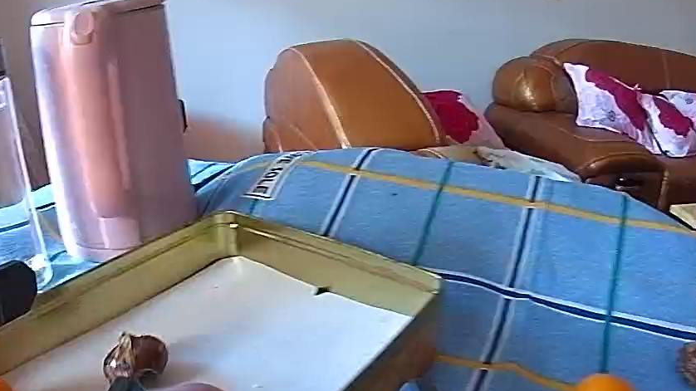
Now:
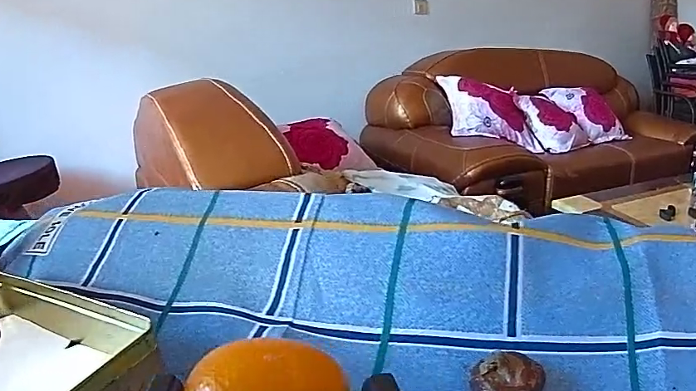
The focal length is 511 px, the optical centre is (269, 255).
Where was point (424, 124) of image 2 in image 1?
[550, 110]
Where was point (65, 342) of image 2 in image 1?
[312, 288]
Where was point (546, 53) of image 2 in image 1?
[669, 54]
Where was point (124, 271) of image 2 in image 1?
[363, 228]
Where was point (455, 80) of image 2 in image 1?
[583, 70]
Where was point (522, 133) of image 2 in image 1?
[643, 132]
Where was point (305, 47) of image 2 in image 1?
[438, 18]
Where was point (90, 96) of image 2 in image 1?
[220, 44]
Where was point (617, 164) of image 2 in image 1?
out of view
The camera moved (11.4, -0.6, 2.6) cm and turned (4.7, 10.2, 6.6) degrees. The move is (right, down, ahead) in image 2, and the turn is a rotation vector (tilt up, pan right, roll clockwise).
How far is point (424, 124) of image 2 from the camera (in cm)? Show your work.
Match in image 1: (550, 110)
Lens distortion: too large to triangulate
Estimated depth ≈ 233.5 cm
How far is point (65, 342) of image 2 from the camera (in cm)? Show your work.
Match in image 1: (312, 288)
Lens distortion: too large to triangulate
Estimated depth ≈ 33.8 cm
